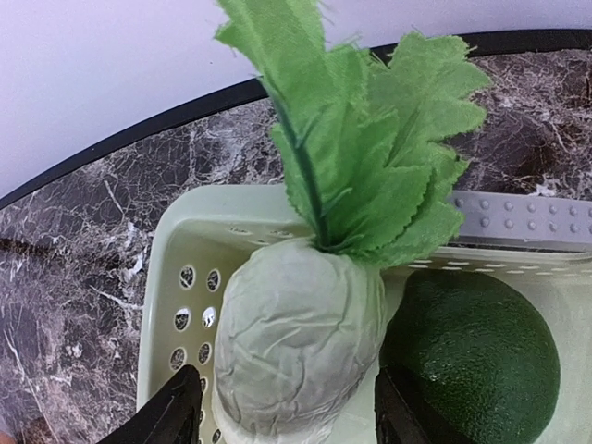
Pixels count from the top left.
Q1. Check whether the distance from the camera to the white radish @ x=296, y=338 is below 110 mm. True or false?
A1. true

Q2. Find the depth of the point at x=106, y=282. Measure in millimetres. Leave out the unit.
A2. 213

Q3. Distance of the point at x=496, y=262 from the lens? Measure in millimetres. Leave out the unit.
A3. 92

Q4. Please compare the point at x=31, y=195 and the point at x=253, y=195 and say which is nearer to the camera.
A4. point at x=253, y=195

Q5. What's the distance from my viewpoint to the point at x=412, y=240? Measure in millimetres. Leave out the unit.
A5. 62

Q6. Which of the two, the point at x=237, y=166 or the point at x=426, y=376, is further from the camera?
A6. point at x=237, y=166

